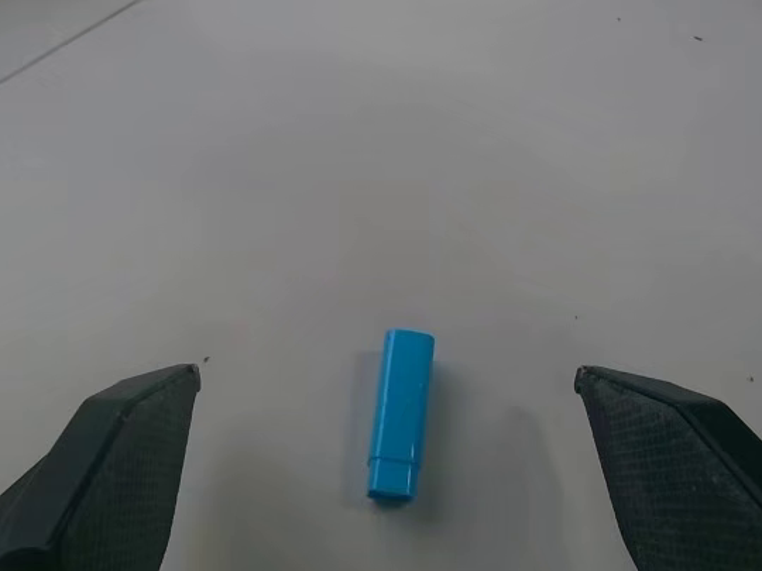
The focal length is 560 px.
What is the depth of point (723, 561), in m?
0.064
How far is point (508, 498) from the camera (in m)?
0.108
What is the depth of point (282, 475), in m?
0.107
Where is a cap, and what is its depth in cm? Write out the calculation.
Location: (401, 413)
Endpoints: (392, 501), (409, 330)
Apparent size = sqrt((409 - 392)^2 + (501 - 330)^2) = 172 px
Actual size: about 3.4 cm
Distance from the camera = focal length * actual size / apparent size = 560 * 3.4 / 172 = 11.1 cm
